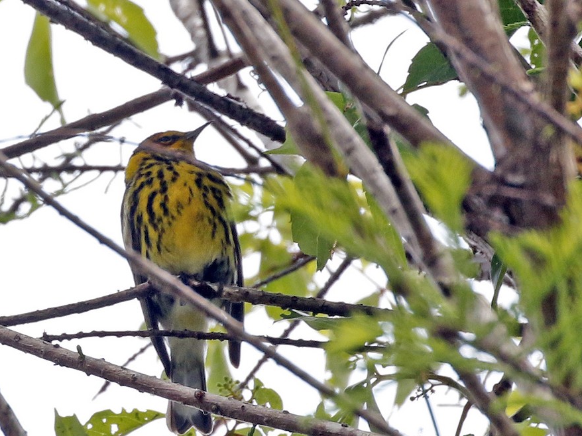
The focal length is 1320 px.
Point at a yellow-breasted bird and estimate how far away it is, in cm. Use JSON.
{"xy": [180, 249], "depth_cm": 51.1}
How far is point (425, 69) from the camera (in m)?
0.327
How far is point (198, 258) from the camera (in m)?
0.513
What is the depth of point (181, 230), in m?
0.509
